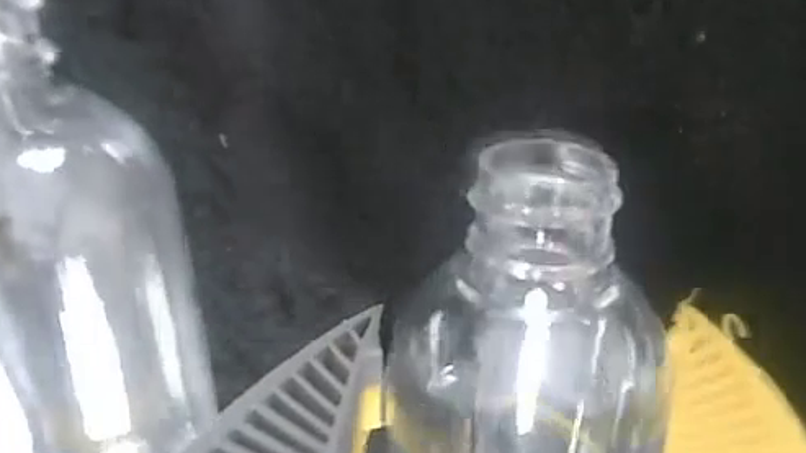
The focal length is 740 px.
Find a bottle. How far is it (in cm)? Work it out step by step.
Pixel: (528, 373)
Endpoints: (385, 381), (667, 381)
Size in pixels = 667 - 385 = 282 px
Physical size ≈ 5.2 cm
Depth = focal length * physical size / size in pixels = 740 * 5.2 / 282 = 13.6 cm
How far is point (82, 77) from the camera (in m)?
0.123
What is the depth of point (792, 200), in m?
0.125
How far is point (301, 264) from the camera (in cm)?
13.2
